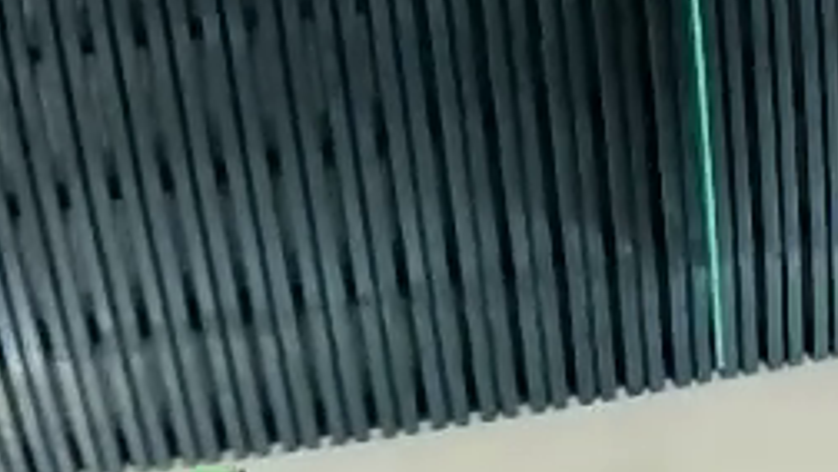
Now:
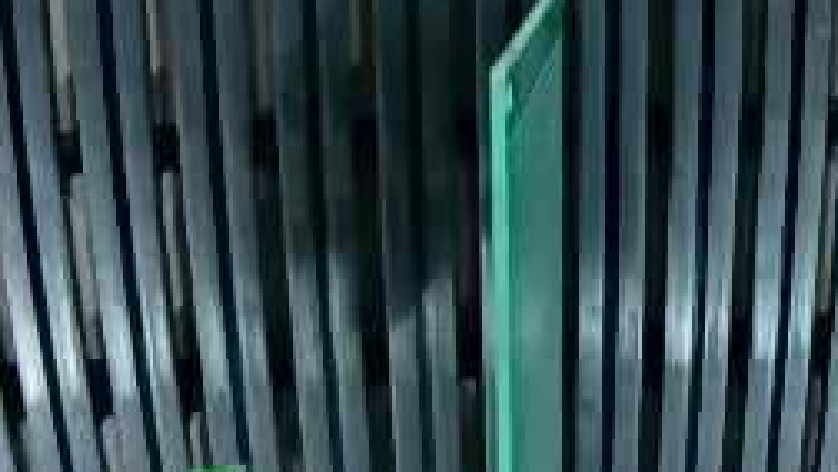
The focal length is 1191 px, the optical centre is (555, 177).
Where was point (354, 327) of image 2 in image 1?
[579, 93]
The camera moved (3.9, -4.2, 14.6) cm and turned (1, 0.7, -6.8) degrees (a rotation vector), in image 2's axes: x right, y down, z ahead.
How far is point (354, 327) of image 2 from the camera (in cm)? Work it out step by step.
In image 1: (579, 93)
Lens distortion: small
Corrected for the turn = (579, 93) rotated by (-1, -0.7, 6.8) degrees = (573, 116)
Parallax in x = 573 - 354 = 219 px
Pixels from centre = 573 - 555 = 18 px
Depth = (focal length * move right - pixels from centre * move ahead) / parallax = (1191 * 3.9 - 18 * 14.6) / 219 = (4644.9 - 262.8) / 219 = 4382.1 / 219 = 20.0 cm
